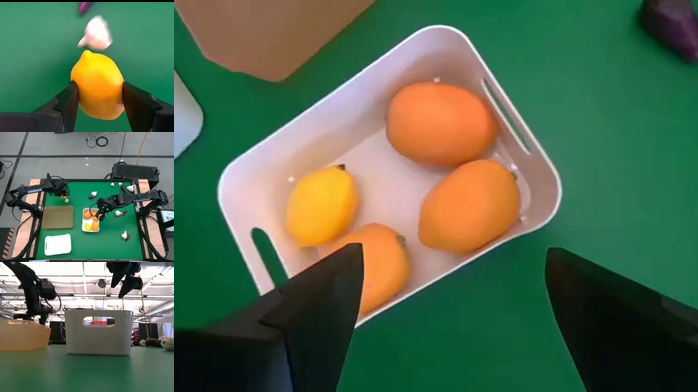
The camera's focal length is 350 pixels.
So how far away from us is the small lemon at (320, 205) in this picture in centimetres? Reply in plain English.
Somewhere near 25.7 centimeters.
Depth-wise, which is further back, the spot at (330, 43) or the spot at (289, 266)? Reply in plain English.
My answer is the spot at (330, 43).
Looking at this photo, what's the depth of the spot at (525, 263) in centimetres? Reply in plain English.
27.2 centimeters or so.
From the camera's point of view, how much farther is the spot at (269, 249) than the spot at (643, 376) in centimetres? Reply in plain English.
Roughly 24.5 centimeters.
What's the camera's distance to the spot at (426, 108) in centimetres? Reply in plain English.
It's roughly 23.3 centimeters from the lens.
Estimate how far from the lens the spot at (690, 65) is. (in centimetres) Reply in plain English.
Depth: 25.9 centimeters.
